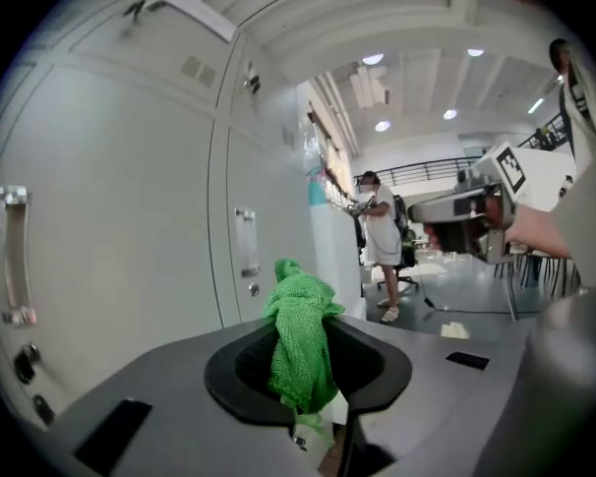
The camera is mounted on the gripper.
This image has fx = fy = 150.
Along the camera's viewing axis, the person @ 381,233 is 152.0 cm out.
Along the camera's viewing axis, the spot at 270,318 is 9.6 cm out.
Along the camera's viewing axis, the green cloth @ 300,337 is 8.3 cm out.
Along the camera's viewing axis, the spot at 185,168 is 15.8 cm out.
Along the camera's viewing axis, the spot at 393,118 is 400.7 cm out.
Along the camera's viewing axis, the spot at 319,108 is 349.4 cm out.
